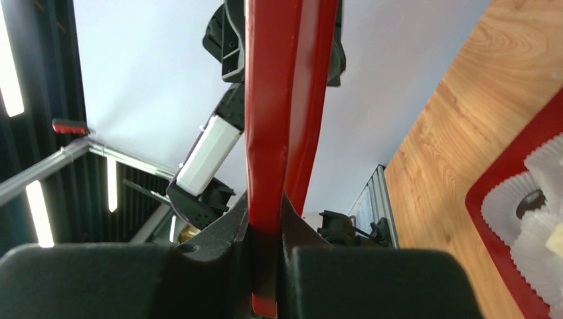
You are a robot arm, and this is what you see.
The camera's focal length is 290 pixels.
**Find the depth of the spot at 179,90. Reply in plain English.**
Close to 32 in.

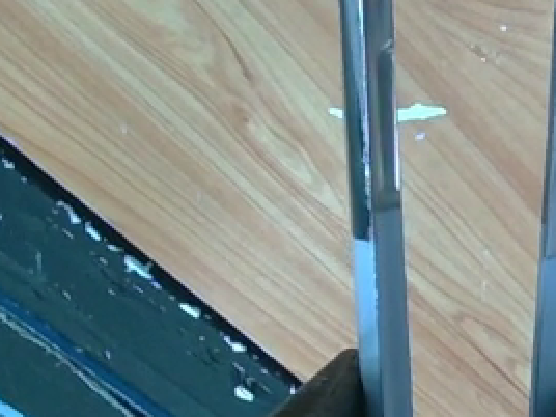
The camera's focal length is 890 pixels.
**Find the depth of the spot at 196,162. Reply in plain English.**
Close to 11 in.

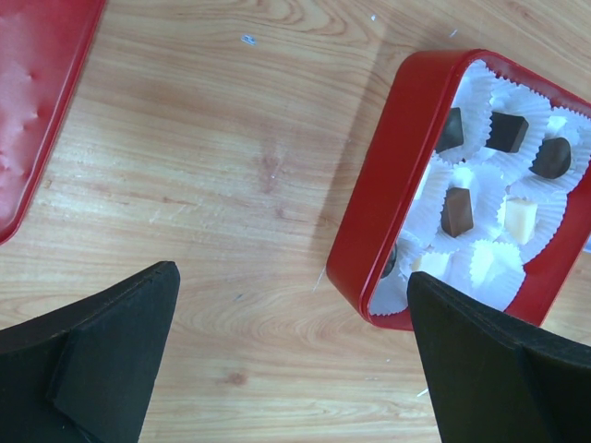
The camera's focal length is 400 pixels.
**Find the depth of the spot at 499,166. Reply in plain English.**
Close to 12 in.

